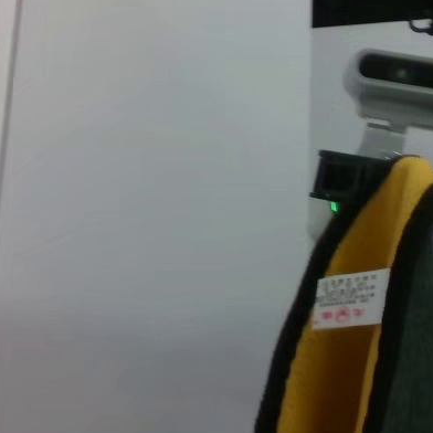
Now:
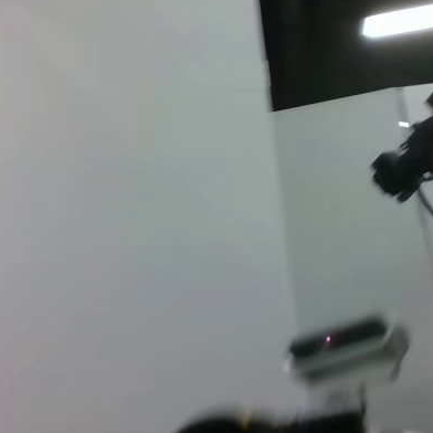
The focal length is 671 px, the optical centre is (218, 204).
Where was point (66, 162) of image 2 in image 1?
[97, 36]
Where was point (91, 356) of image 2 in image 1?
[100, 230]
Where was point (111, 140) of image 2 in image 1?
[145, 20]
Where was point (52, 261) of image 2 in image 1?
[72, 133]
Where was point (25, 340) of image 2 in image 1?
[38, 206]
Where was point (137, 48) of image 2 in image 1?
out of view
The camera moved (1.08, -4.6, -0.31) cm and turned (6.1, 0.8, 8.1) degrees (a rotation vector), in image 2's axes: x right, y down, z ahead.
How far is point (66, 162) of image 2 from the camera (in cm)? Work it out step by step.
In image 1: (97, 36)
Lens distortion: small
Corrected for the turn = (97, 36) rotated by (-6.1, -0.8, -8.1) degrees = (73, 129)
Parallax in y = 129 − 162 = -33 px
Pixels from centre = 129 − 204 = -75 px
Depth = (focal length × move down − pixels from centre × move ahead) / parallax = (671 × (-4.6) − (-75) × (-0.31)) / (-33) = (-3086.6 − 23.25) / (-33) = -3109.85 / (-33) = 94.2 cm
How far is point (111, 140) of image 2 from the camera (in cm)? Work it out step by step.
In image 1: (145, 20)
Lens distortion: small
Corrected for the turn = (145, 20) rotated by (-6.1, -0.8, -8.1) degrees = (118, 107)
Parallax in y = 107 − 140 = -33 px
Pixels from centre = 107 − 204 = -97 px
Depth = (focal length × move down − pixels from centre × move ahead) / parallax = (671 × (-4.6) − (-97) × (-0.31)) / (-33) = (-3086.6 − 30.07) / (-33) = -3116.67 / (-33) = 94.4 cm
